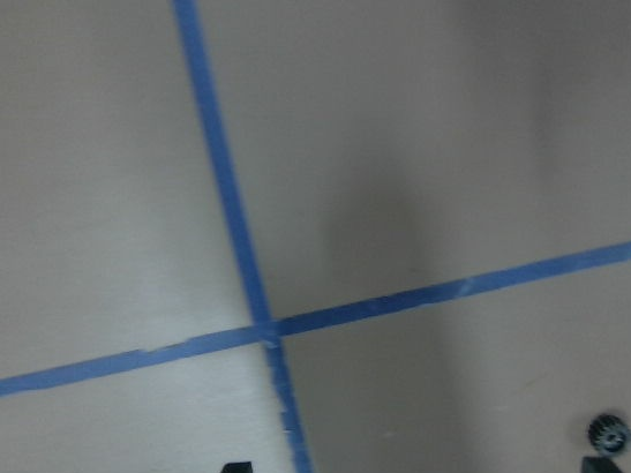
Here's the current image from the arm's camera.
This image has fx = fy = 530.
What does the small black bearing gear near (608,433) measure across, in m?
Around 0.025 metres, I'd say.

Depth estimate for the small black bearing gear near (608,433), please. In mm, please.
It's about 294 millimetres away.

